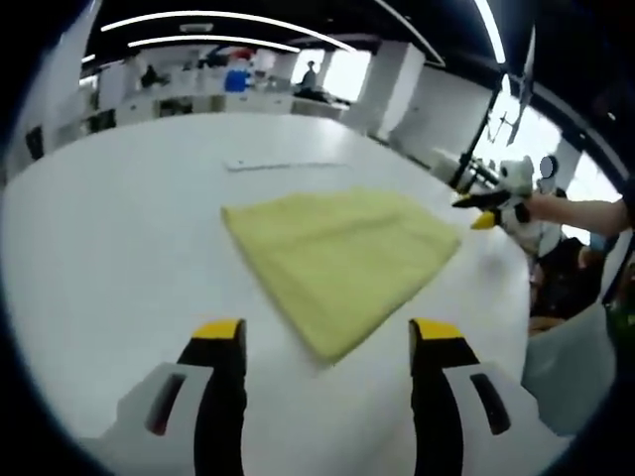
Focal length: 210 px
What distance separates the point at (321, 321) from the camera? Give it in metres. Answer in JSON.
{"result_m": 0.172}
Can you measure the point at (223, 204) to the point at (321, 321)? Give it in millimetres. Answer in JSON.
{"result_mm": 200}
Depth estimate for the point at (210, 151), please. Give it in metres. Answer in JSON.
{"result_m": 0.386}
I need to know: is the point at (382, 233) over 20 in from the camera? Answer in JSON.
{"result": false}
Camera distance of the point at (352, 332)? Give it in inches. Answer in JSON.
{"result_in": 6.8}
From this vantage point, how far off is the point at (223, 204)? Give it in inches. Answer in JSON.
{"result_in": 10.3}
